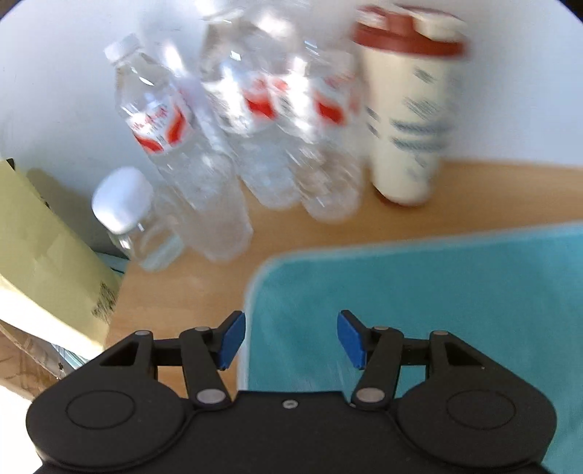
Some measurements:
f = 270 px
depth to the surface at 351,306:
0.217 m.
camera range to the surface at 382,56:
0.152 m.
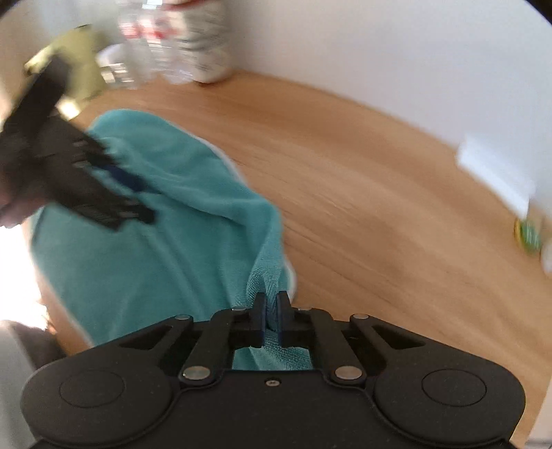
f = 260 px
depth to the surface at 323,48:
0.277 m.
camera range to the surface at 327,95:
0.298 m.
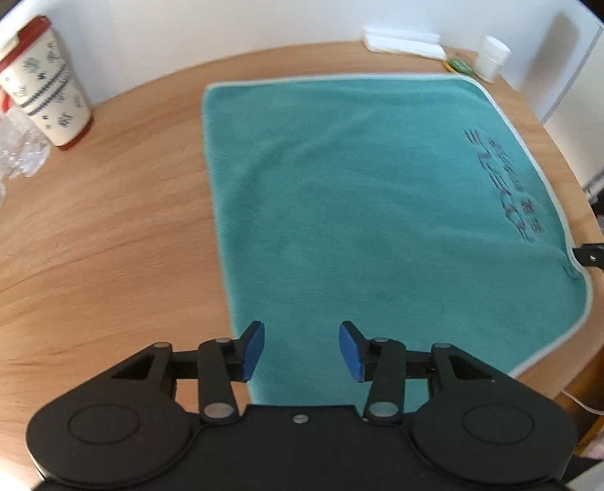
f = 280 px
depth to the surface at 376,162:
0.244 m.
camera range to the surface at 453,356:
0.084 m.
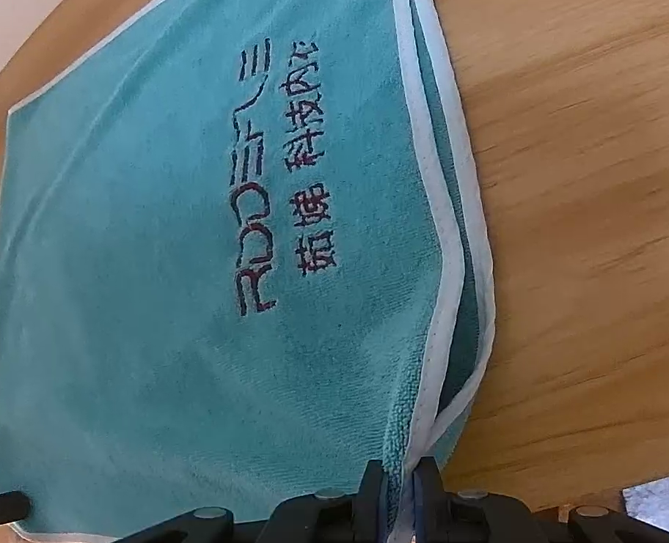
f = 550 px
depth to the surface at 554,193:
0.170 m.
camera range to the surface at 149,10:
0.319 m.
